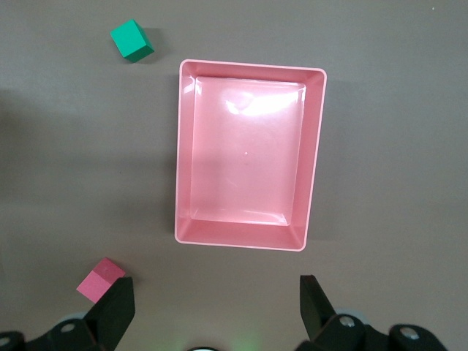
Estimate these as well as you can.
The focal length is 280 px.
Pointing the TCP at the pink bin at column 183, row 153 means moving it in the image up.
The left-right offset of the pink bin with respect to the end effector is 3 inches to the left.
The fingertips would come level with the pink bin after a forward move of 15 inches.
